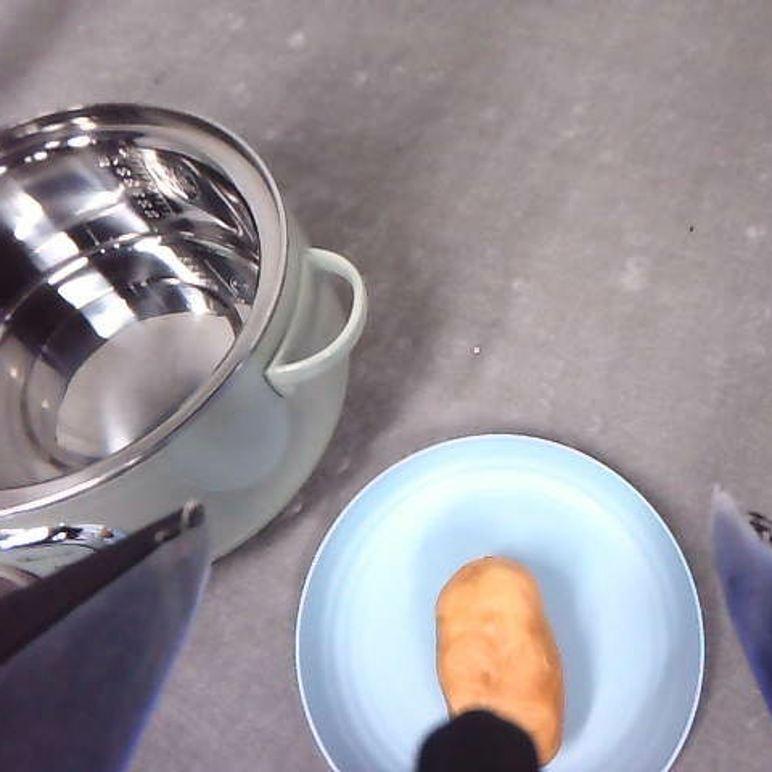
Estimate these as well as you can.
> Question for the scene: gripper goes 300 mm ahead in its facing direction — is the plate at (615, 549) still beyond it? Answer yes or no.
no
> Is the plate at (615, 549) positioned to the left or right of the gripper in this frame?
Easy: right.
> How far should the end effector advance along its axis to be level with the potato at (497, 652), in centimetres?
Around 14.2 cm to go.
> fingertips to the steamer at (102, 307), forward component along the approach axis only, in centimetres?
That'd be 33.1 cm.
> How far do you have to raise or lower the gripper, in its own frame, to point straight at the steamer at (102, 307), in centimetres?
It's 4.9 cm down.
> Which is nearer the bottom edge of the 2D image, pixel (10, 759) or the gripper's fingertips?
Pixel (10, 759) is closer to the bottom edge than the gripper's fingertips.
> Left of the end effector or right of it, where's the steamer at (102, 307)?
Left for the steamer at (102, 307).
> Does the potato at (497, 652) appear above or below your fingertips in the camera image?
The potato at (497, 652) appears below the fingertips in the camera image.
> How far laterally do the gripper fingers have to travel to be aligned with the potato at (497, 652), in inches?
Should be 0.6 in right.
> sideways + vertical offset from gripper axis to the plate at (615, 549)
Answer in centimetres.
Move 8.0 cm right and 15.0 cm down.
